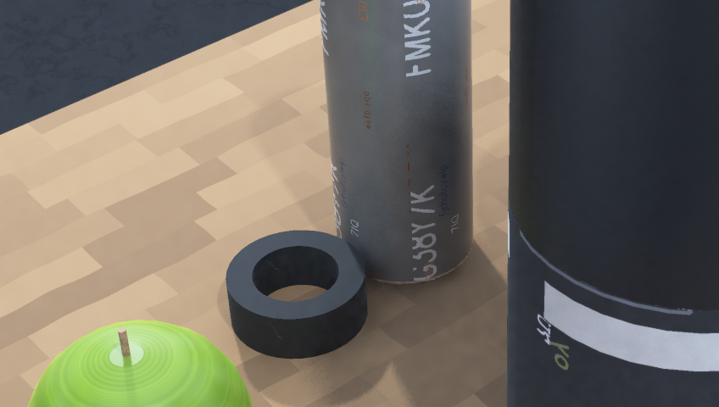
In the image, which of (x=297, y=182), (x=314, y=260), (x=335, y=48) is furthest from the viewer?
(x=297, y=182)

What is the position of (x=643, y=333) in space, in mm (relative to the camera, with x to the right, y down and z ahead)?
(64, 30, 363)

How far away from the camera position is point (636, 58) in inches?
12.68

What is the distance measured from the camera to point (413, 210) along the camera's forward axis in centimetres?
58.2

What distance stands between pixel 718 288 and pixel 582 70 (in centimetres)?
6.0

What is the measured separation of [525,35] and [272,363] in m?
0.257

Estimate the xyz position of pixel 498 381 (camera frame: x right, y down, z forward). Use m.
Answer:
(0.049, 0.063, 0.563)

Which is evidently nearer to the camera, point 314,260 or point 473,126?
point 314,260

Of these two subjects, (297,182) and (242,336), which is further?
(297,182)

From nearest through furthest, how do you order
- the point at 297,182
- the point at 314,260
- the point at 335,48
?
the point at 335,48, the point at 314,260, the point at 297,182

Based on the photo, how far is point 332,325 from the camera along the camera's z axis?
1.882 ft

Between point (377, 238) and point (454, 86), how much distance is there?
68 millimetres

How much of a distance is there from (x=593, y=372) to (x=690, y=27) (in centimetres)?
9.9

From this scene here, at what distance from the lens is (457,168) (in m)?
0.582

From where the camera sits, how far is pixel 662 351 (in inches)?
14.34

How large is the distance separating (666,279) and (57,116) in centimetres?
41.8

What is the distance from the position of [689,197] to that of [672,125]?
19mm

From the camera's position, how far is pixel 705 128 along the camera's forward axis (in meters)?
0.326

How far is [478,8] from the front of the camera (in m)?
0.771

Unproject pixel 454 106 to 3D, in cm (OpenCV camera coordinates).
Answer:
(3.3, -3.4, 56.4)

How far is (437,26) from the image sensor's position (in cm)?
54.0

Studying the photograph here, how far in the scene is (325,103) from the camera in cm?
71.2
